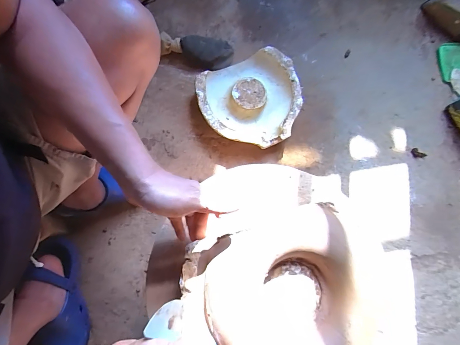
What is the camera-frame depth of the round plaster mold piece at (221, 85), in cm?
77.6
